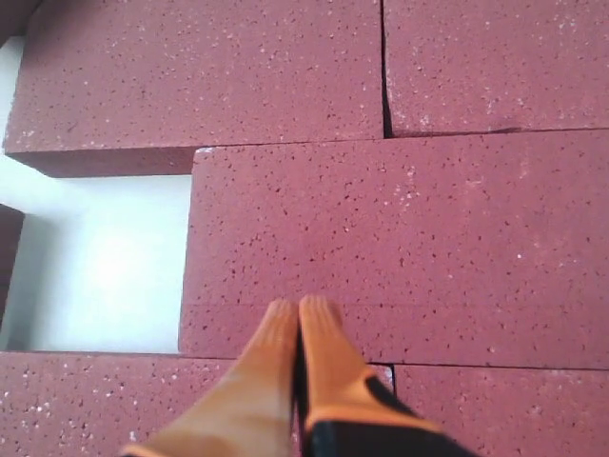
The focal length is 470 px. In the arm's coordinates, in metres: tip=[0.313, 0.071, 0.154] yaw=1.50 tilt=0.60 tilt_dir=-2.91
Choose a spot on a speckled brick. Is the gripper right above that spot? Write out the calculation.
Speckled brick: pixel (460, 248)
Going straight down, the gripper lands at: (344, 323)
Offset right in the picture ≈ 0.058 m
Offset up in the picture ≈ 0.038 m
Picture right, in the arm's axes = (cos(yaw), sin(yaw)) = (cos(1.50), sin(1.50)) = (0.071, 0.997)
Picture up, in the arm's axes = (-sin(yaw), cos(yaw)) = (-0.997, 0.071)
Move = offset right × picture right + offset up × picture up = 0.058 × (0.071, 0.997) + 0.038 × (-0.997, 0.071) = (-0.034, 0.061) m
Target = tip + move = (0.313, 0.071) + (-0.034, 0.061) = (0.279, 0.132) m
Distance to move = √((-0.034)² + 0.061²) = 0.070 m
Lined up (within 0.02 m)? 0.070 ≥ 0.02, so no
